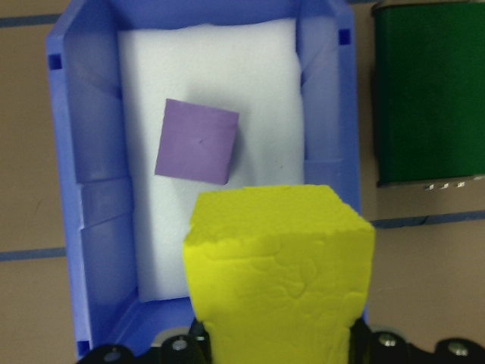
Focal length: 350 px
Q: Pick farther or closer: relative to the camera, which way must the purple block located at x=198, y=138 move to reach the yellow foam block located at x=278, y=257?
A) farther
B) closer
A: B
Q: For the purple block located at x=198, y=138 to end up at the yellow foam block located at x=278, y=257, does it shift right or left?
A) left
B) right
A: B
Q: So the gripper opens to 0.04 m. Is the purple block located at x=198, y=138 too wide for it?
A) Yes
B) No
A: A
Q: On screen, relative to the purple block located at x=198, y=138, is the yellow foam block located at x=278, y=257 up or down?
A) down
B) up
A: A
